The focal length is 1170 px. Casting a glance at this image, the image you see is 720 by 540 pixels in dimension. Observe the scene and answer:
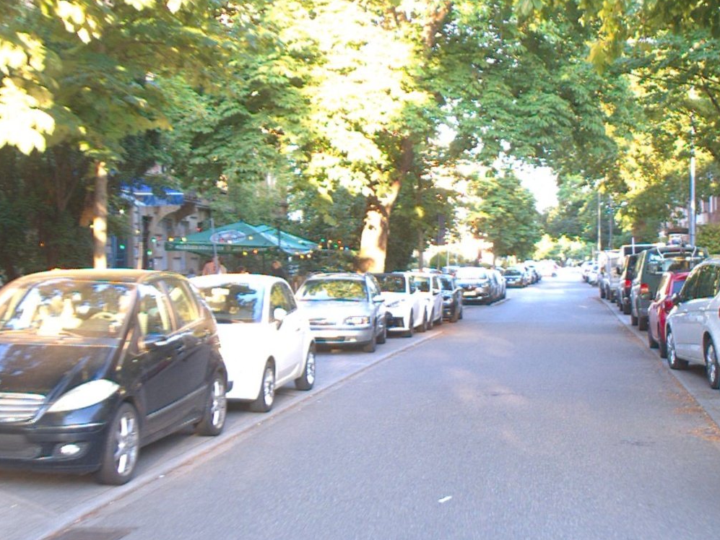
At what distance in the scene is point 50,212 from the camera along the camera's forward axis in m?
21.1

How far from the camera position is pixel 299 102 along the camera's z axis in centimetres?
2852

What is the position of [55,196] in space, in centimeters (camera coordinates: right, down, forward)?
(-539, -125, 2052)

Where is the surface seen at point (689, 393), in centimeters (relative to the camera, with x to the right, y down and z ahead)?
(401, 143, 1435)

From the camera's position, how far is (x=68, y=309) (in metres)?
10.0

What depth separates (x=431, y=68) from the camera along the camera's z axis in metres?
31.9

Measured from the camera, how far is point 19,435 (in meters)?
8.50

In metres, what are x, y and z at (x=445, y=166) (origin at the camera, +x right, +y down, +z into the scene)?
(3.46, -4.02, 47.74)

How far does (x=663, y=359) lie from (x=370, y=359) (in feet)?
15.5

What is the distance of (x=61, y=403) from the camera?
863 cm

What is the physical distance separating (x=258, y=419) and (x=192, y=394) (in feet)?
5.55

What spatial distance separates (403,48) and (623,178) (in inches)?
1121

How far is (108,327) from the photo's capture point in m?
9.28

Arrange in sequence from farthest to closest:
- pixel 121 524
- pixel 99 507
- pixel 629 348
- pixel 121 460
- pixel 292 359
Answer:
pixel 629 348 > pixel 292 359 > pixel 121 460 > pixel 99 507 > pixel 121 524

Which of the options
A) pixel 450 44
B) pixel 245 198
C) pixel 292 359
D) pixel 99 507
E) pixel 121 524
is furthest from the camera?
pixel 245 198

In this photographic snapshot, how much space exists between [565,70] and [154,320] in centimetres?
2336

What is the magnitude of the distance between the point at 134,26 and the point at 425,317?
1697cm

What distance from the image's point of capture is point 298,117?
29.0 meters

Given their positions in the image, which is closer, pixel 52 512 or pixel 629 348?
pixel 52 512

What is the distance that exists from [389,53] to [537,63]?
4.56 meters

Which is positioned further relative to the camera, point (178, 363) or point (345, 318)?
point (345, 318)

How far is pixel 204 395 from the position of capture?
36.8 ft

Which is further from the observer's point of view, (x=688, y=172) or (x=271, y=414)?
(x=688, y=172)
